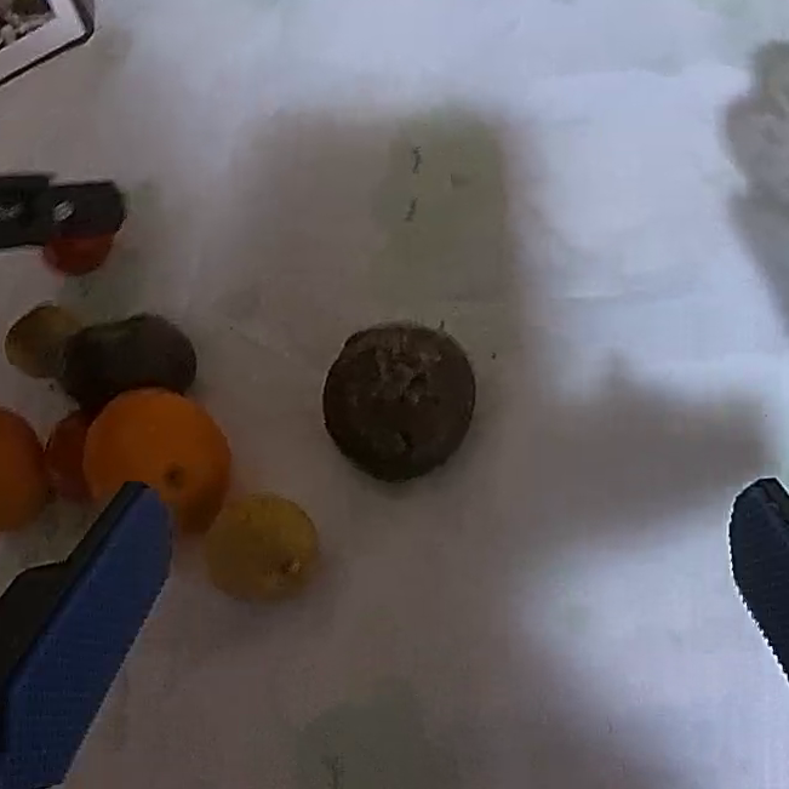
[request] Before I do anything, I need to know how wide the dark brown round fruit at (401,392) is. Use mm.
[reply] 38
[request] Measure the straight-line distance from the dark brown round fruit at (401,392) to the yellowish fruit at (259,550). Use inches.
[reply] 2.0
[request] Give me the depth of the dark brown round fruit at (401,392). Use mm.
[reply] 178
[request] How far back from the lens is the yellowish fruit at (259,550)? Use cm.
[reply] 16.3
